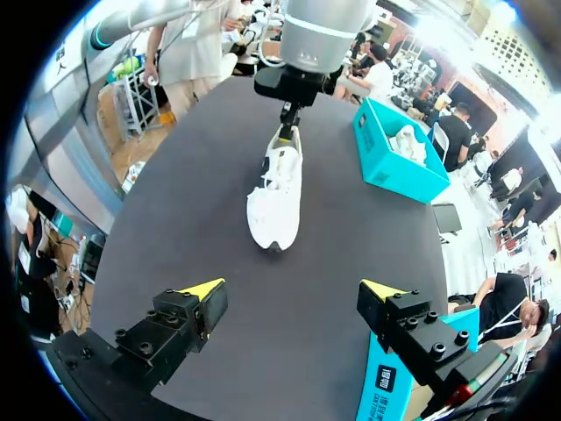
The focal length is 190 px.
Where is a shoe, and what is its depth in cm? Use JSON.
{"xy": [273, 202], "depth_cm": 33.4}
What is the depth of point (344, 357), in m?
0.284
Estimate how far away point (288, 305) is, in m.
0.321
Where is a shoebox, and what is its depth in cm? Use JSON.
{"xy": [387, 170], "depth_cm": 46.8}
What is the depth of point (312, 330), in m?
0.305
